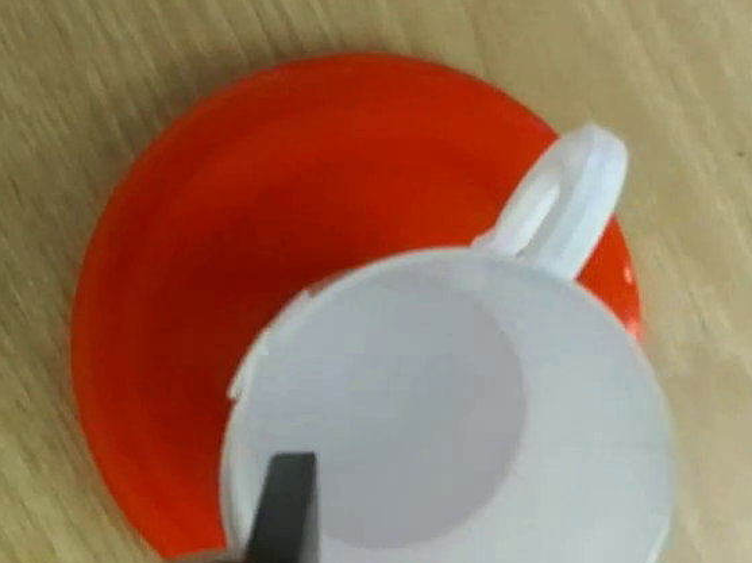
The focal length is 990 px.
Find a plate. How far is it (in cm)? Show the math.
Location: (300, 172)
Endpoints: (92, 457), (422, 61)
Size in pixels = sqrt((422 - 92)**2 + (457 - 61)**2) = 515 px
Real size ~ 11.4 cm
Distance from the camera = focal length * real size / size in pixels = 990 * 11.4 / 515 = 21.9 cm
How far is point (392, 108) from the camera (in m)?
0.220
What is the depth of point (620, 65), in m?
0.235
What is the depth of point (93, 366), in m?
0.212
